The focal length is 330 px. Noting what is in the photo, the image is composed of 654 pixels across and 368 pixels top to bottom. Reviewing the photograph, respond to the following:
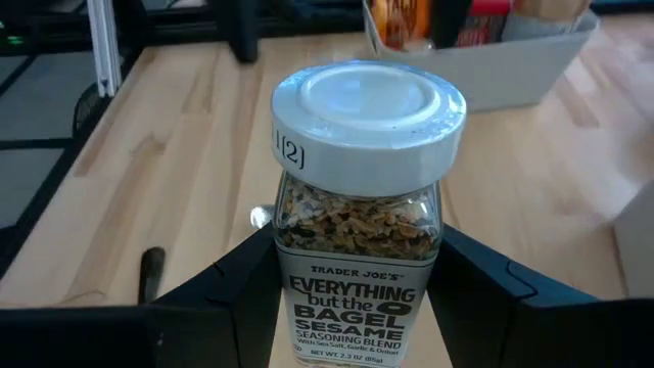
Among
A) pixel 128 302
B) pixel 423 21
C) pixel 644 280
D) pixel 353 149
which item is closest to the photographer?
pixel 353 149

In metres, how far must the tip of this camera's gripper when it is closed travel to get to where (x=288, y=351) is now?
0.153

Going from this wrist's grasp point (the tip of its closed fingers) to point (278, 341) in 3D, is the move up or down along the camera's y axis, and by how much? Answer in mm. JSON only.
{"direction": "down", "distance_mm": 91}

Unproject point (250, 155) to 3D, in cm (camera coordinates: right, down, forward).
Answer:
(-7.5, -2.6, 33.3)

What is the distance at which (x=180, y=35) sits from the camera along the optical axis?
46.9cm

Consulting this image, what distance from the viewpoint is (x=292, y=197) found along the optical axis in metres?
0.080

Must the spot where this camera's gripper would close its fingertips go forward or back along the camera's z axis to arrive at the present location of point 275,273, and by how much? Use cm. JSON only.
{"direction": "back", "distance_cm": 2.1}

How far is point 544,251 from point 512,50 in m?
0.168

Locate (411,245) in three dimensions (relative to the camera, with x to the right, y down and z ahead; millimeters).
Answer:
(20, 15, 76)

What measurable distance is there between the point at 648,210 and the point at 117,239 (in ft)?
1.321

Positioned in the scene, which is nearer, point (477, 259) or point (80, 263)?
point (477, 259)

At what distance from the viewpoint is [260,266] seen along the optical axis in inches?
2.99

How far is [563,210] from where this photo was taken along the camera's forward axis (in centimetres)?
27.1

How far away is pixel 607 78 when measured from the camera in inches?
14.32

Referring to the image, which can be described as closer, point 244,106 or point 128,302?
point 128,302

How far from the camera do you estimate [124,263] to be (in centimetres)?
27.2

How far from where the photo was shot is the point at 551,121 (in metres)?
0.331

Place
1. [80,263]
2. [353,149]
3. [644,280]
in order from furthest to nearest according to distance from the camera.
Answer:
[80,263] > [644,280] > [353,149]

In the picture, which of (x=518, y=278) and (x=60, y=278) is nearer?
(x=518, y=278)

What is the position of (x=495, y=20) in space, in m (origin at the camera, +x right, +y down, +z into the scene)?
(0.162, -0.153, 0.314)

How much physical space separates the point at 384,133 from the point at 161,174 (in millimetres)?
316

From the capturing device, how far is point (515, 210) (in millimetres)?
274

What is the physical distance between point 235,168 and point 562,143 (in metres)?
0.314

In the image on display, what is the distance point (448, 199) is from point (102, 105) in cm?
40.9

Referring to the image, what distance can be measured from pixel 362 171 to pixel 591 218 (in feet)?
0.952

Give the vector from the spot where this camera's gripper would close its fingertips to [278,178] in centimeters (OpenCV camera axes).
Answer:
(-5.5, -2.1, 20.4)

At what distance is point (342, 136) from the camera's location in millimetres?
62
